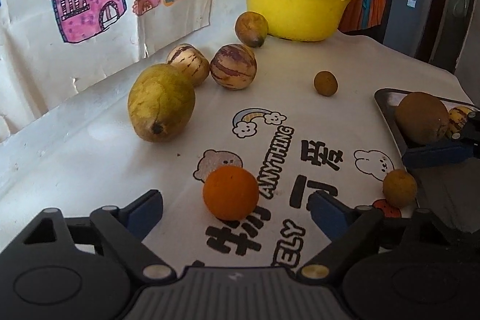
Operator: Is pulling the smooth round orange @ column 230, row 188 to the right in the photo a way to move it away from the small brown fruit @ column 325, row 82?
(A) yes (B) no
Robot: (B) no
Operator: If the small brown fruit @ column 325, row 82 gets towed away from the middle of the image, which side goes last, right or left?
(A) right (B) left
Robot: (B) left
Operator: Turn the image a quarter turn anticlockwise: which of the smooth round orange @ column 230, row 188 or the small brown fruit @ column 325, row 82 is then nearer the right-hand edge?
(A) the small brown fruit (B) the smooth round orange
Robot: (B) the smooth round orange
